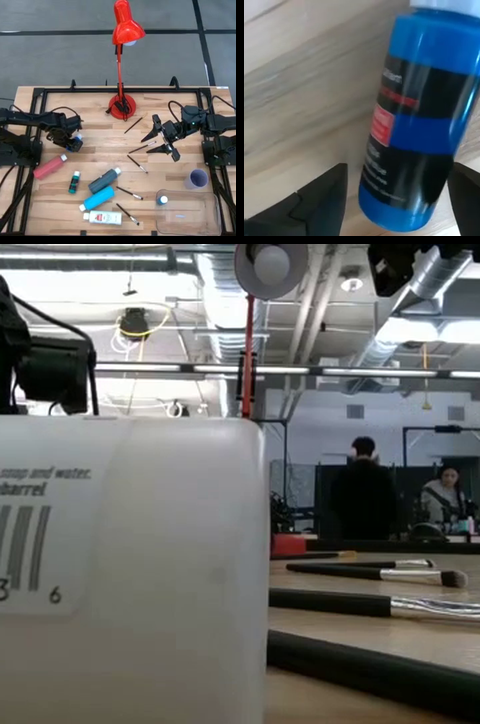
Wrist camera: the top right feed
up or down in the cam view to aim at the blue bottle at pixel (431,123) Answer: up
